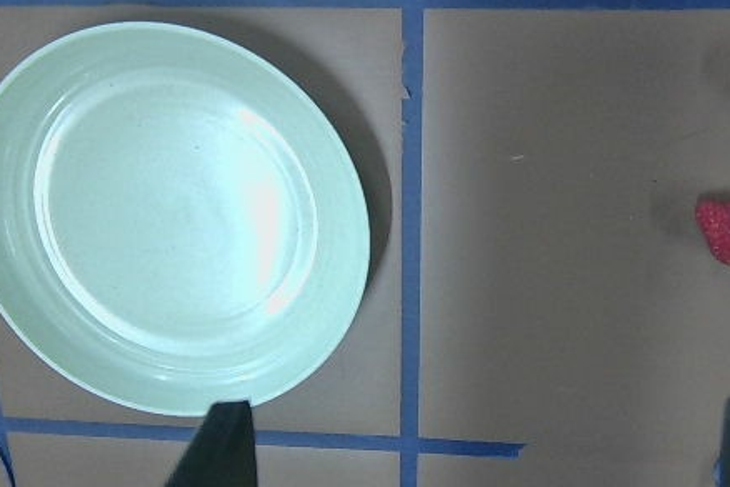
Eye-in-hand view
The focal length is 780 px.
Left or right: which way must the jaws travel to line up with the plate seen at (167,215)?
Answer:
Pretty sure it's left.
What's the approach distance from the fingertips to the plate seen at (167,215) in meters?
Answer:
About 0.229 meters along the axis.
